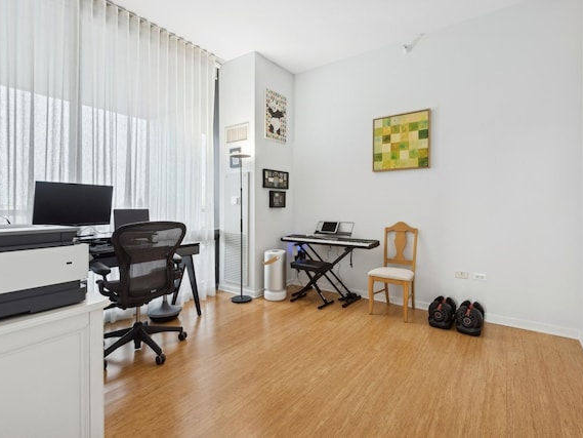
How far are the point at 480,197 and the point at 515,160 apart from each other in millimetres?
472

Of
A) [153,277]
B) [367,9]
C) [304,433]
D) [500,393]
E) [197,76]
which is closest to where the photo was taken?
[304,433]

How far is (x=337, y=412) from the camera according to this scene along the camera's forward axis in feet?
5.87

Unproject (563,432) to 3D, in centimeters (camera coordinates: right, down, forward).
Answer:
(147, 116, 160)

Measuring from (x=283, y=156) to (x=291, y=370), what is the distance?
305cm

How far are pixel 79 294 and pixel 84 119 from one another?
2382 mm

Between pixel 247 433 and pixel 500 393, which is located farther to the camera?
pixel 500 393

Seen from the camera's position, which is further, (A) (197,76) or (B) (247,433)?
(A) (197,76)

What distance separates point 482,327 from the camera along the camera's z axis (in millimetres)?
2833

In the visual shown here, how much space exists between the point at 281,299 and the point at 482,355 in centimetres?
228

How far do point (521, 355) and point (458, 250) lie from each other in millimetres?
1164

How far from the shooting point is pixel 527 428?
5.35ft

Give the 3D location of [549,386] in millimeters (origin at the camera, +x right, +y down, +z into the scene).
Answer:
(1758, 1136, 2005)

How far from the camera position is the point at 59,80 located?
2746mm

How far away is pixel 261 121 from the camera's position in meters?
4.13

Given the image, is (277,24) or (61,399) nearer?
(61,399)

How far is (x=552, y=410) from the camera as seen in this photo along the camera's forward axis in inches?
69.6

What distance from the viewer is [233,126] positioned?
13.8 feet

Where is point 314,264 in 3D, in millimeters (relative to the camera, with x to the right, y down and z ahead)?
(289, 572, 3803)

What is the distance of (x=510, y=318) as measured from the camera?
9.87ft

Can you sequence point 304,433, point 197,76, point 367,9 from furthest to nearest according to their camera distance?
point 197,76 > point 367,9 > point 304,433

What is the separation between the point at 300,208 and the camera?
4.62 m

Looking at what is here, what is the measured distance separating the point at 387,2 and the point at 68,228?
338 cm
